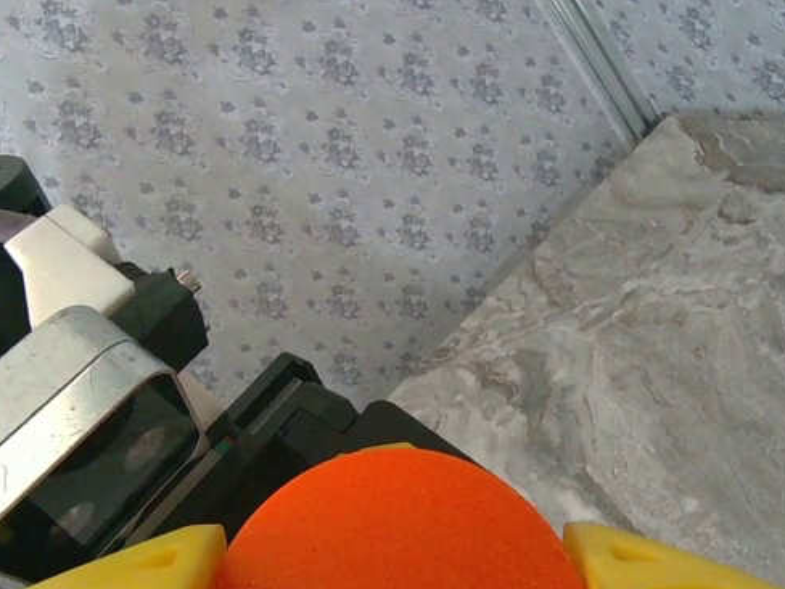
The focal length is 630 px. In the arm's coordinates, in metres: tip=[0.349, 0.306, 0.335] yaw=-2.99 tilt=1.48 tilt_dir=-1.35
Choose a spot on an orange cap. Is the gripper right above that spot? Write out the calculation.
Orange cap: at (394, 578)
Going straight down, the gripper lands at: (392, 558)
Error right in the image ≈ 0.008 m
Error up in the image ≈ -0.013 m
Image right, in the arm's axes = (cos(yaw), sin(yaw)) = (cos(-2.99), sin(-2.99)) = (-0.989, -0.151)
Image up, in the arm's axes = (-sin(yaw), cos(yaw)) = (0.151, -0.989)
Move = error right × image right + error up × image up = 0.008 × (-0.989, -0.151) + (-0.013) × (0.151, -0.989) = (-0.010, 0.012) m
Target = tip + move = (0.349, 0.306) + (-0.010, 0.012) = (0.339, 0.318) m
Length of the move = √((-0.010)² + 0.012²) = 0.016 m
Lined up (within 0.02 m)? 0.016 < 0.02, so yes
